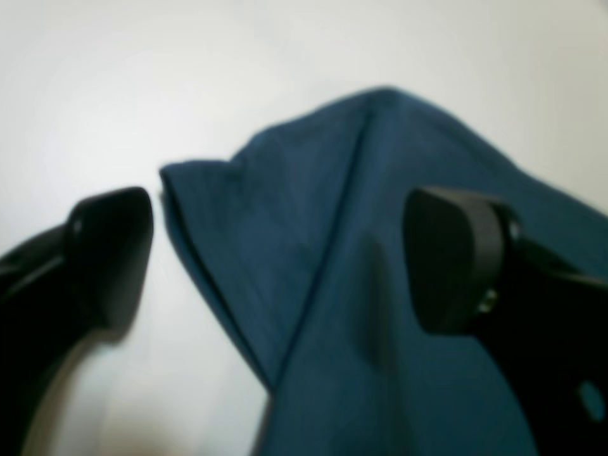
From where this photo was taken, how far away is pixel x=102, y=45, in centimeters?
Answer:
11.7 cm
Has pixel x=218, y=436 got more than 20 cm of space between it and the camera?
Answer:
no
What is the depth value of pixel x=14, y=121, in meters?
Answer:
0.099 m
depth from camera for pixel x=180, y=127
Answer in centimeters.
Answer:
12.4 cm
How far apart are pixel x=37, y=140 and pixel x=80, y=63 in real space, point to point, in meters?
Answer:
0.032 m
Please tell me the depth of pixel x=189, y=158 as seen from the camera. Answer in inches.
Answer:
4.8 in
